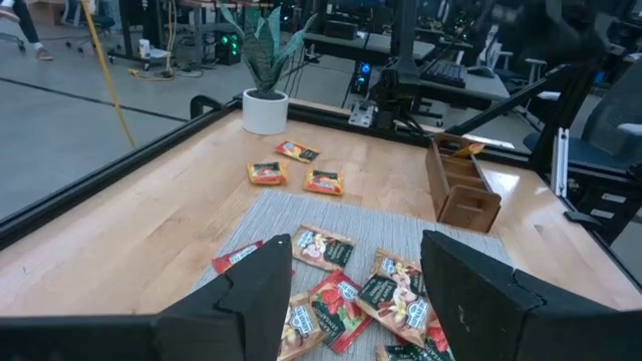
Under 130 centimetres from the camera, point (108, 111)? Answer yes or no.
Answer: No
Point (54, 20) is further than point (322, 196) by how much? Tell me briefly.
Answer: Depth difference is 434.7 centimetres.
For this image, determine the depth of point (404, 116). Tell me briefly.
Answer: Point (404, 116) sits about 80.7 centimetres away.
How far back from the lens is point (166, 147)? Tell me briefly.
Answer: 55.4 centimetres from the camera.
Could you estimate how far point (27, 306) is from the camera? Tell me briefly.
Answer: 27.8 centimetres.
